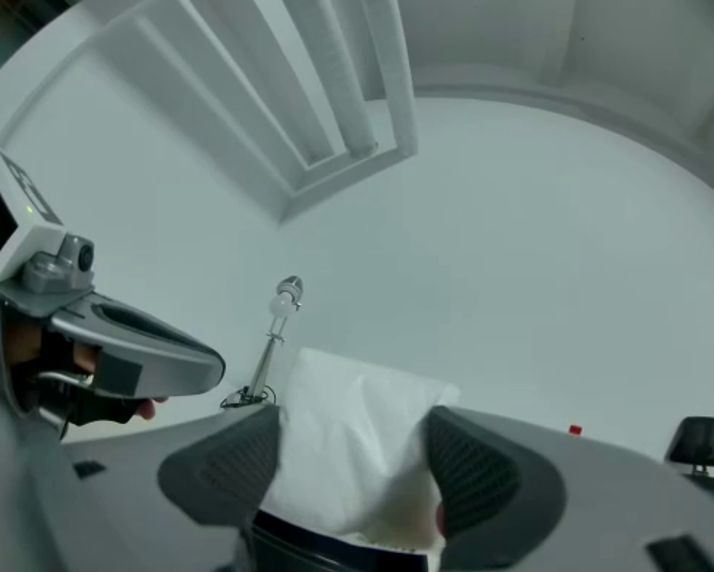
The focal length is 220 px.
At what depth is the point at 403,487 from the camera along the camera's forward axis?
71 millimetres

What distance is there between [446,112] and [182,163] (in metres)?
1.177

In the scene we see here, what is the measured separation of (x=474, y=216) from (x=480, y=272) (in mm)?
210

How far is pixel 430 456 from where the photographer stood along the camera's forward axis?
0.254ft

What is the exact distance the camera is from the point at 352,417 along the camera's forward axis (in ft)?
0.290

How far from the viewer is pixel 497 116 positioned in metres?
0.843

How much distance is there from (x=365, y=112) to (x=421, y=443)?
1059 mm

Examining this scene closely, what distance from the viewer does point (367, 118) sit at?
818 millimetres

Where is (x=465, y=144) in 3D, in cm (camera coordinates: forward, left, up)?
(83.0, -47.2, 61.8)

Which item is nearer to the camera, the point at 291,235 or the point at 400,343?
the point at 400,343

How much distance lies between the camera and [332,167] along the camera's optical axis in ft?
3.278

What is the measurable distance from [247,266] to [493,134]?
47.87 inches

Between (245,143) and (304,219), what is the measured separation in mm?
388

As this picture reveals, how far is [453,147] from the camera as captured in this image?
0.839 meters

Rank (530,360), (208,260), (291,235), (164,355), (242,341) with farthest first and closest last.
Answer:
(291,235) > (242,341) > (208,260) > (530,360) > (164,355)

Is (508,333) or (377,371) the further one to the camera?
(508,333)

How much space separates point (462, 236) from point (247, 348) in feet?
2.914

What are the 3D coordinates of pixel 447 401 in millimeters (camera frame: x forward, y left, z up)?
(93, -43, -54)

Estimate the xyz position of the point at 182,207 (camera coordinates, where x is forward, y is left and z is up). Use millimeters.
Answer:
(554, 530, 248)

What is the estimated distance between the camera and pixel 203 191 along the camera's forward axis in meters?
0.607

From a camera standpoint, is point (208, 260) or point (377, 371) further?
point (208, 260)

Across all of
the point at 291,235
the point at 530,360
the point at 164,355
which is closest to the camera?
the point at 164,355

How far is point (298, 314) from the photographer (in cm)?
77.4
